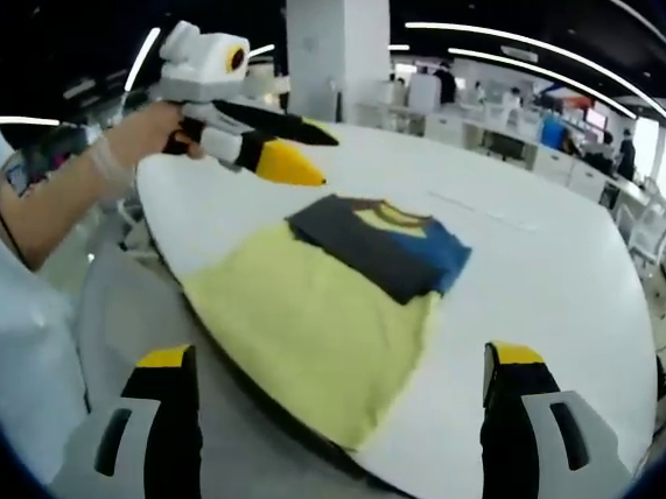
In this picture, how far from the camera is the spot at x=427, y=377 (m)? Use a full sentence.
Seen from the camera, the spot at x=427, y=377 lies at a depth of 0.242m.
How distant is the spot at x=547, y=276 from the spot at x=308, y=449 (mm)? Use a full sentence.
The Euclidean distance from the spot at x=308, y=449 to the spot at x=547, y=276 measures 480mm.
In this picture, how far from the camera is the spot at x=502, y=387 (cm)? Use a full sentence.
The spot at x=502, y=387 lies at roughly 6.3cm from the camera.
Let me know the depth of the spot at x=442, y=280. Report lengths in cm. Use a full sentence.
Along the camera's viewing axis, the spot at x=442, y=280 is 34.2cm out.
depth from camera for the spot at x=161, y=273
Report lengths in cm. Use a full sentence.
From where the picture was taken, the spot at x=161, y=273 is about 39.3cm away.
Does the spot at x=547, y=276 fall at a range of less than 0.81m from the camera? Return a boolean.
True
